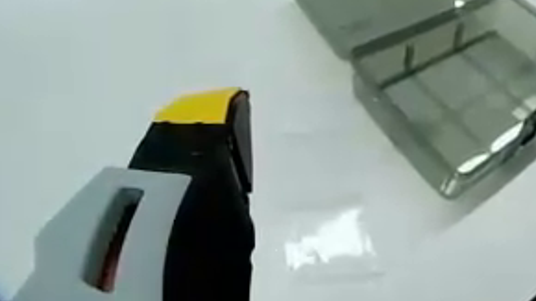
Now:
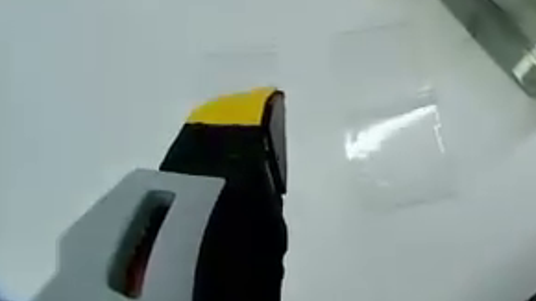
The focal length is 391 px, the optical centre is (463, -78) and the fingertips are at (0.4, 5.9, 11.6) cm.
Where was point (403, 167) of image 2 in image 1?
[332, 255]
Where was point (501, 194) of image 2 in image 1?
[418, 279]
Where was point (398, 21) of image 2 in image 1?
[328, 129]
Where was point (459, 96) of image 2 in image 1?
[381, 197]
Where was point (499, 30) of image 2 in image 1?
[416, 144]
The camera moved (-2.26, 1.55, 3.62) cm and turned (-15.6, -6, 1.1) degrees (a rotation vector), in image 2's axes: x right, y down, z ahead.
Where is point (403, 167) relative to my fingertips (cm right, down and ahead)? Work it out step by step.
In image 1: (332, 255)
Lens distortion: too large to triangulate
Depth: about 16.3 cm
Right of the camera: about -3.0 cm
Down from the camera: about 12.0 cm
Offset = (right, down, depth) - fingertips = (-3.0, 12.0, 16.3) - (0.4, 5.9, 11.6) = (-3.4, 6.1, 4.7) cm
If I closed now, would that point be between the fingertips? no
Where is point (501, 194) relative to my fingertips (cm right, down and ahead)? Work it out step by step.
In image 1: (418, 279)
Lens distortion: too large to triangulate
Depth: about 15.7 cm
Right of the camera: about 1.9 cm
Down from the camera: about 13.4 cm
Offset = (right, down, depth) - fingertips = (1.9, 13.4, 15.7) - (0.4, 5.9, 11.6) = (1.5, 7.5, 4.1) cm
If I closed now, would that point be between the fingertips? no
